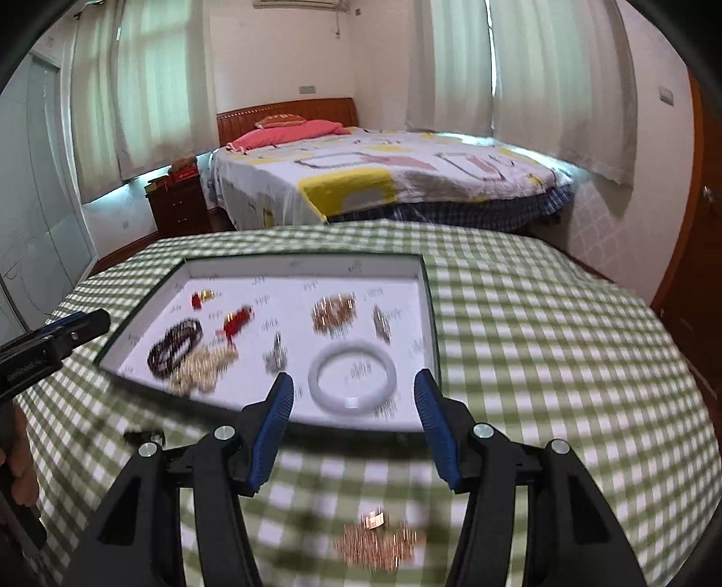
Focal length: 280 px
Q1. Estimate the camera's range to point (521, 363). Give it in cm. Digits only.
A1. 21.3

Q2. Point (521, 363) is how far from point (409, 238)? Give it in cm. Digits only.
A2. 29.9

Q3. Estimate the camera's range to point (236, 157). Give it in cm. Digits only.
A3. 128.4

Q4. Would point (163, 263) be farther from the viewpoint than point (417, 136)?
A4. nope

